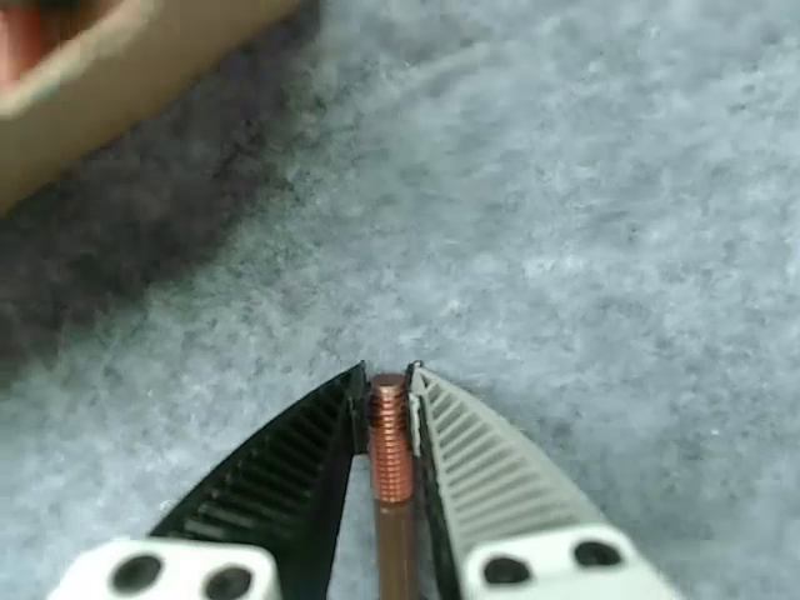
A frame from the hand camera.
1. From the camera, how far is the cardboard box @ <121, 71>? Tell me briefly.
Roughly 6.5 centimeters.
